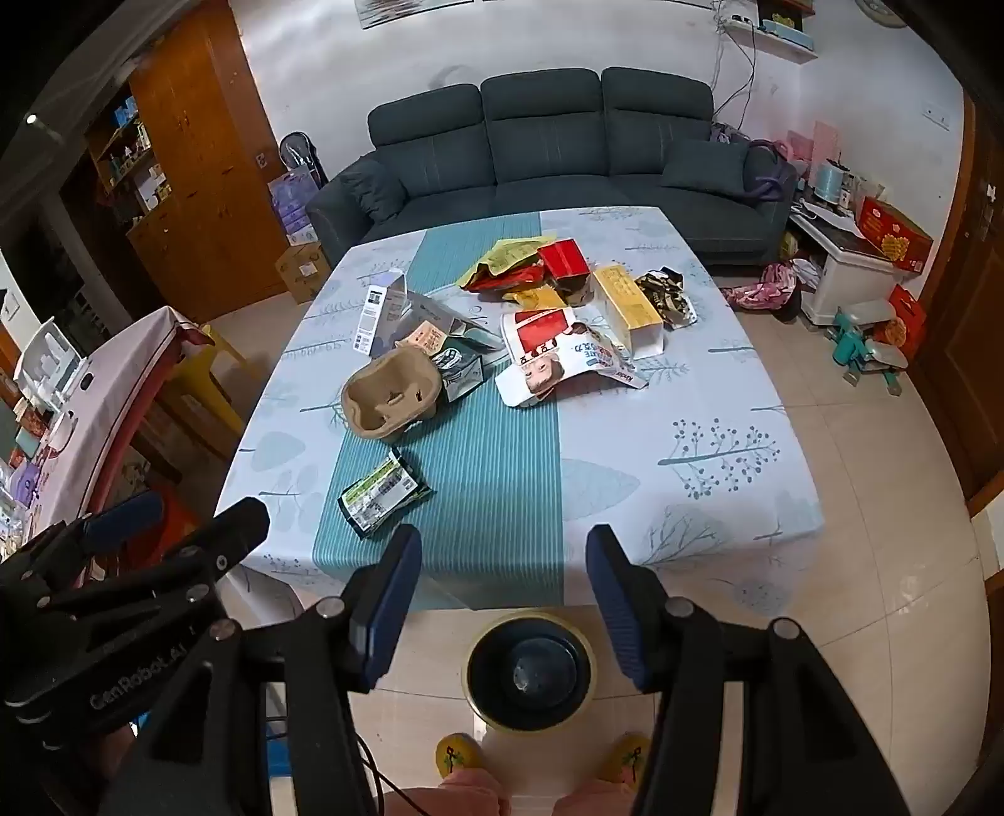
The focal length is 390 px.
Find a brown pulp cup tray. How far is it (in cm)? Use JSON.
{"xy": [389, 395], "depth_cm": 40.7}
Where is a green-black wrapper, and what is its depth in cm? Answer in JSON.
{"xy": [380, 490], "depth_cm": 33.0}
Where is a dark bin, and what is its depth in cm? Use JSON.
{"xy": [529, 673], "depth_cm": 76.9}
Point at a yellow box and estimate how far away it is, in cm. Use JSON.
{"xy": [631, 305], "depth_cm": 37.5}
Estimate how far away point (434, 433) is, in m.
0.38
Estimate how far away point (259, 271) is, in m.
1.96
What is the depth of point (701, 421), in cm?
33.7
